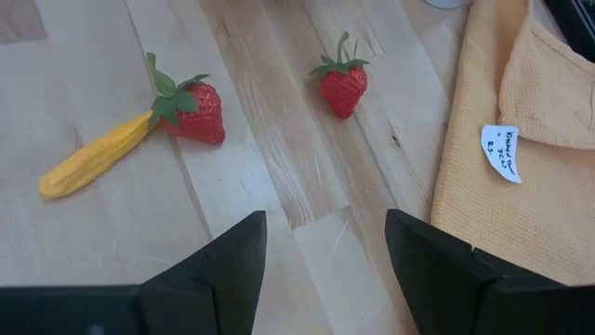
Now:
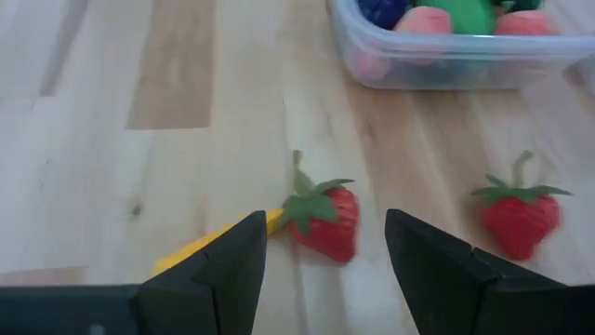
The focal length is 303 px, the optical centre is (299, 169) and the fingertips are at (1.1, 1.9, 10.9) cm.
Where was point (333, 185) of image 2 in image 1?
[191, 81]
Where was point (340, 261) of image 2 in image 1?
[214, 144]
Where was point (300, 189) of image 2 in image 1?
[164, 89]
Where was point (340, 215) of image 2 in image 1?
[202, 105]
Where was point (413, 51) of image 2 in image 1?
out of view
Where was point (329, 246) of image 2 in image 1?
[201, 133]
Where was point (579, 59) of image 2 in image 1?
out of view
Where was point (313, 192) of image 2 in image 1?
[177, 90]
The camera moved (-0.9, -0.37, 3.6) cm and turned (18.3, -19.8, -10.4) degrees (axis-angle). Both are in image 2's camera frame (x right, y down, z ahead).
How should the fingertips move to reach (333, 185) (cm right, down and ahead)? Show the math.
In image 1: (191, 81)
Lens distortion: small
Without the rotation = (191, 81) rotated by (-18.3, 19.8, 10.4) degrees = (310, 175)
Disparity in x = 310 − 333 = -23 px
Pixels from centre = 310 − 299 = 11 px
Depth = (focal length × move right − pixels from centre × move ahead) / disparity = (303 × (-0.9) − 11 × 3.6) / (-23) = (-272.7 − 39.6) / (-23) = -312.3 / (-23) = 13.6 cm
Right of the camera = (x − centre x) × depth / focal length = (333 − 299) × 13.6 / 303 = 1.5 cm
Down from the camera = (y − centre y) × depth / focal length = (185 − 169) × 13.6 / 303 = 0.7 cm
From the fingertips = (right, down, depth) − fingertips = (1.5, 0.7, 13.6) − (1.1, 1.9, 10.9) = (0.4, -1.2, 2.7) cm
Between the fingers? no
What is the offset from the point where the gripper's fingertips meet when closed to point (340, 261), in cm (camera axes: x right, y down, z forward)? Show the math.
In image 1: (214, 144)
Lens distortion: small
Without the rotation = (214, 144) rotated by (-18.3, 19.8, 10.4) degrees = (317, 236)
Disparity in y = 236 − 261 = -25 px
Pixels from centre = 236 − 169 = 67 px
Depth = (focal length × move down − pixels from centre × move ahead) / disparity = (303 × (-0.37) − 67 × 3.6) / (-25) = (-112.11 − 241.2) / (-25) = -353.31 / (-25) = 14.1 cm
Right of the camera = (x − centre x) × depth / focal length = (340 − 299) × 14.1 / 303 = 1.9 cm
Down from the camera = (y − centre y) × depth / focal length = (261 − 169) × 14.1 / 303 = 4.3 cm
From the fingertips = (right, down, depth) − fingertips = (1.9, 4.3, 14.1) − (1.1, 1.9, 10.9) = (0.8, 2.4, 3.2) cm
Between the fingers? no
